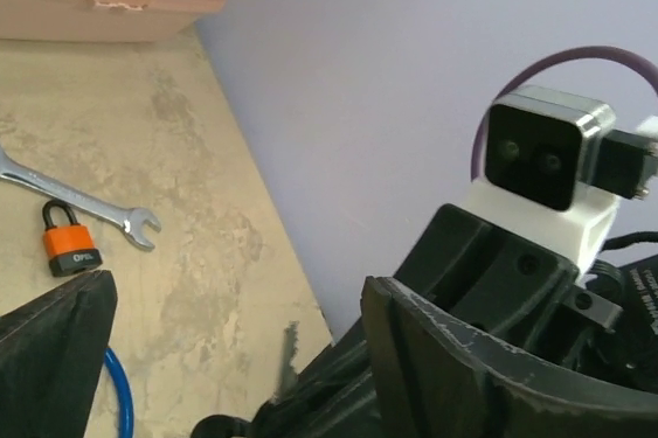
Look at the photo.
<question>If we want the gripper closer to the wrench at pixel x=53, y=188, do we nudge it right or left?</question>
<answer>left</answer>
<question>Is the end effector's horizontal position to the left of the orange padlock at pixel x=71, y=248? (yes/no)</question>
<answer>no</answer>
